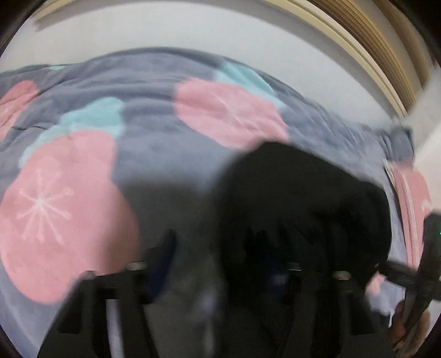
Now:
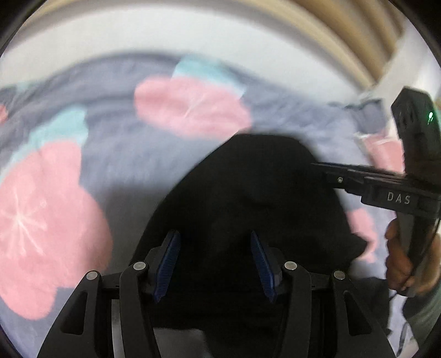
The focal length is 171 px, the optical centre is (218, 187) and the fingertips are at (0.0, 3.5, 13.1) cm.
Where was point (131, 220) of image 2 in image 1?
[158, 219]
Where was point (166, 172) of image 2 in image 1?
[198, 176]
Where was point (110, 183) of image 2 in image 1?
[141, 181]
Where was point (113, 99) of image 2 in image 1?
[152, 95]
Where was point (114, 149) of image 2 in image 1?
[148, 146]
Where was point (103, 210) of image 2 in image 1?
[131, 207]
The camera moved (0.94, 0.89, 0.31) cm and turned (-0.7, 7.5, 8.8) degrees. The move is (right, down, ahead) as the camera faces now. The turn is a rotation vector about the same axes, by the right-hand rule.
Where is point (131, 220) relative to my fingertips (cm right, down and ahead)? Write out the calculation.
Same point in image 1: (158, 219)
Lens distortion: too large to triangulate
Depth ≈ 13.8 cm
Right of the camera ≈ -7.8 cm
Down from the camera ≈ 3.0 cm
From the fingertips = (right, down, depth) - fingertips = (-7.8, 3.0, 13.8) - (0.0, 3.5, 13.1) = (-7.8, -0.5, 0.7) cm
Between the fingers? no
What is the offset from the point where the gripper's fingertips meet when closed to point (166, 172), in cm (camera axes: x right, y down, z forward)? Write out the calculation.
Same point in image 1: (198, 176)
Lens distortion: small
Without the rotation = (198, 176) rotated by (0.7, -7.5, -8.8) degrees = (173, 179)
Disparity in x = 173 - 166 = 7 px, too small to triangulate
Depth ≈ 17.3 cm
Right of the camera ≈ -5.5 cm
Down from the camera ≈ -1.5 cm
From the fingertips = (right, down, depth) - fingertips = (-5.5, -1.5, 17.3) - (0.0, 3.5, 13.1) = (-5.5, -5.0, 4.2) cm
Between the fingers? no
